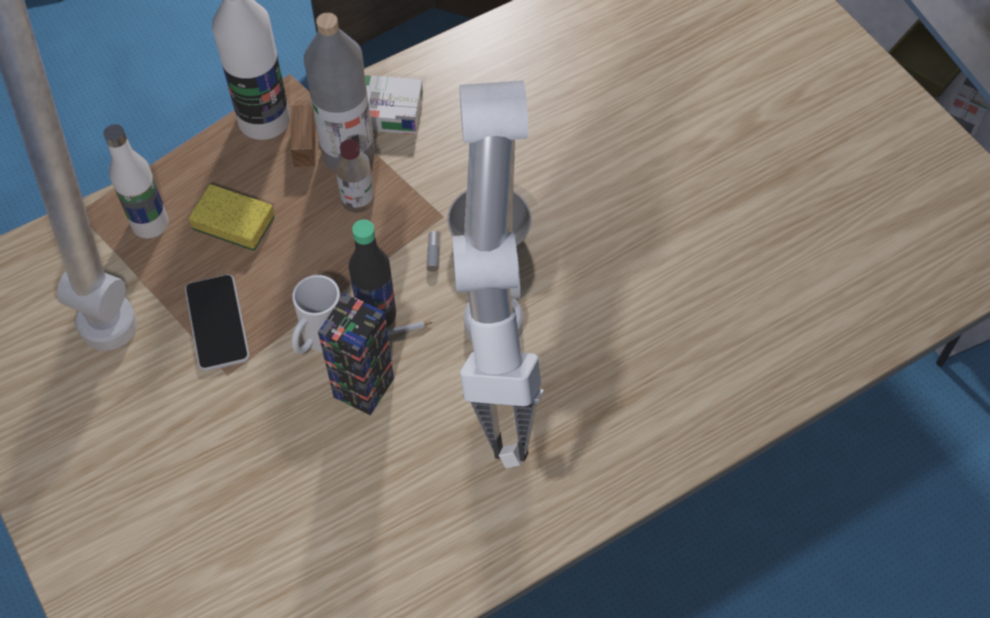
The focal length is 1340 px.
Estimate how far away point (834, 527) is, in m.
2.674
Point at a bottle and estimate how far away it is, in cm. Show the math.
Location: (338, 90)
Endpoints: (310, 95), (366, 85)
Span in pixels = sqrt((366 - 310)^2 + (95 - 85)^2) = 57 px
Real span: about 8.5 cm
Distance from the camera = focal length * real span / span in pixels = 1340 * 8.5 / 57 = 199.8 cm
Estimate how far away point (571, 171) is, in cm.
218.3
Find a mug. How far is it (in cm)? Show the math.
Location: (312, 300)
Endpoints: (315, 350), (316, 275)
Span in pixels = sqrt((316 - 315)^2 + (350 - 275)^2) = 75 px
Real span: about 11.6 cm
Distance from the camera = focal length * real span / span in pixels = 1340 * 11.6 / 75 = 207.3 cm
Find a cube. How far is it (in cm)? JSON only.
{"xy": [510, 456], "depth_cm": 171.6}
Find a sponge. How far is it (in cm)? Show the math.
Location: (231, 217)
Endpoints: (196, 204), (267, 229)
Span in pixels = sqrt((267 - 196)^2 + (229 - 204)^2) = 75 px
Real span: about 12.0 cm
Distance from the camera = focal length * real span / span in pixels = 1340 * 12.0 / 75 = 214.4 cm
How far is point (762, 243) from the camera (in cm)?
210.8
